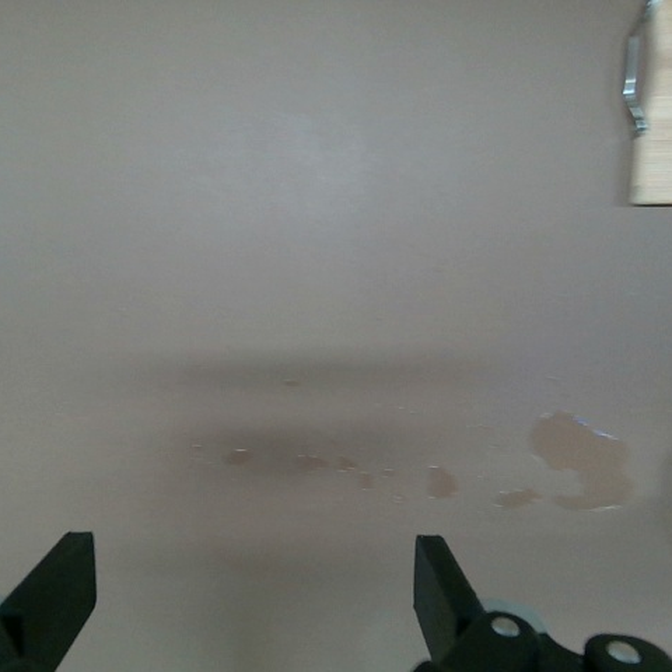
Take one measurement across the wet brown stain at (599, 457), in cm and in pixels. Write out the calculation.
Real size ≈ 8.1 cm
Opposite edges: (547, 465), (628, 453)
Apparent size = √((628 - 547)² + (465 - 453)²) = 82 px
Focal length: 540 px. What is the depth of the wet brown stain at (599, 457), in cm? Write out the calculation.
Distance = focal length × real size / apparent size = 540 × 8.1 / 82 = 53.3 cm
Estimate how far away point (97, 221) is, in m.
0.52
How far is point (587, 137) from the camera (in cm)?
49.2
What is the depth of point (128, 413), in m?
0.55
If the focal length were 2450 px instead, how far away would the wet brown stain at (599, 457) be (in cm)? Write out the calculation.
Distance = focal length × real size / apparent size = 2450 × 8.1 / 82 = 242.0 cm
